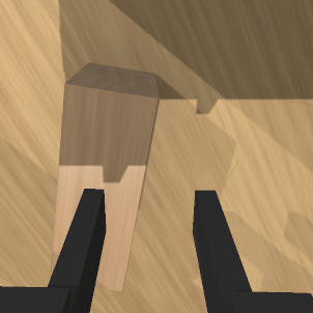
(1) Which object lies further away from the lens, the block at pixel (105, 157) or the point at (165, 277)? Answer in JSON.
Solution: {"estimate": "point at (165, 277)"}
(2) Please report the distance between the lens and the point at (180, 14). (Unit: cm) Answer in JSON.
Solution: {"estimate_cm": 16.0}
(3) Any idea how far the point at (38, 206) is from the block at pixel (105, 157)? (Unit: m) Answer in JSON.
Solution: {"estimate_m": 0.102}
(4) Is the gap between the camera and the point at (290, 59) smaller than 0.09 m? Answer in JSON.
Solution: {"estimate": false}
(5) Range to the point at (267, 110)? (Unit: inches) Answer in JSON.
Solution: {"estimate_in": 7.3}
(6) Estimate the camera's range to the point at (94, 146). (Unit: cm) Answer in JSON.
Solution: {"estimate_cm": 13.1}
